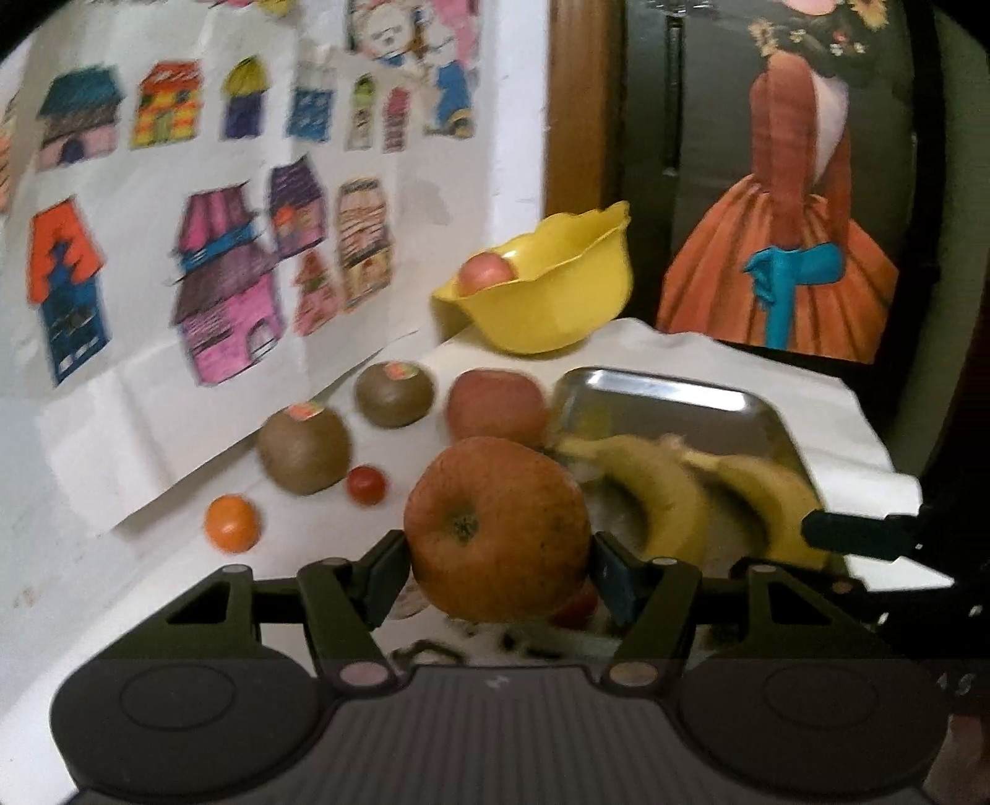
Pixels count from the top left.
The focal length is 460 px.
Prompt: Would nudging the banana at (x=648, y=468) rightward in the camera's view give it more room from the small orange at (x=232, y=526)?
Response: yes

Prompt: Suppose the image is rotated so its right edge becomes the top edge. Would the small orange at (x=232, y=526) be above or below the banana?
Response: below

